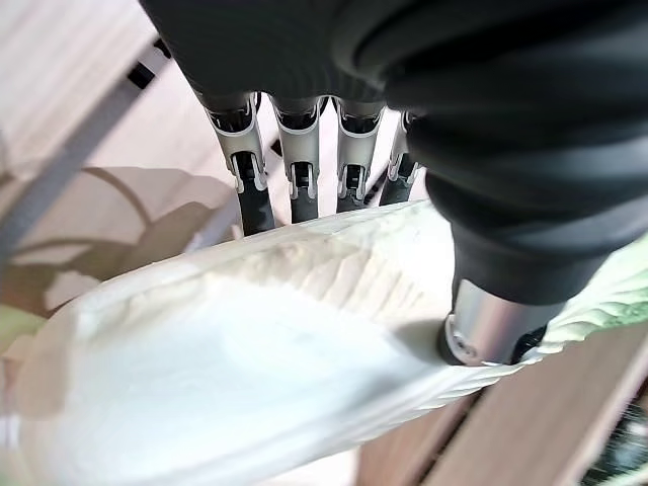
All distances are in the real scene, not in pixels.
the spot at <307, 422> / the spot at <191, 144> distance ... 17.7 centimetres
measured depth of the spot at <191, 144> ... 20.2 centimetres
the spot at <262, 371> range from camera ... 11.8 centimetres
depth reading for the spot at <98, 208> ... 19.3 centimetres
